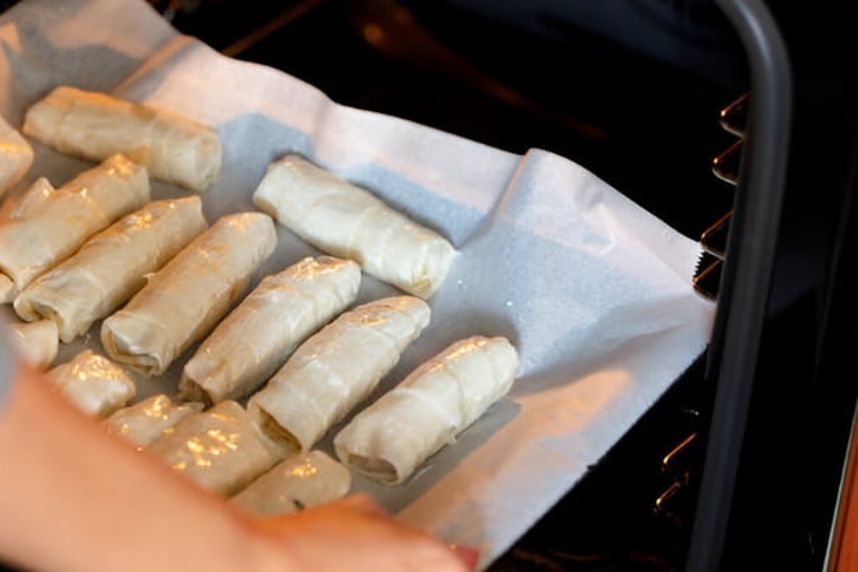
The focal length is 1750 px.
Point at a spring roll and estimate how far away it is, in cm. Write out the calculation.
Position in the image: (354, 225)
Edge pixels: (265, 176), (446, 276)
Apparent span = √((446 − 265)² + (276 − 176)²) = 207 px
Actual span ≈ 10.0 cm
Depth = focal length × actual span / apparent span = 1750 × 10.0 / 207 = 84.5 cm
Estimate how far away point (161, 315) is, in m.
0.807
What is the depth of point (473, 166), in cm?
84.1
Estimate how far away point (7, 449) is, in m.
0.534
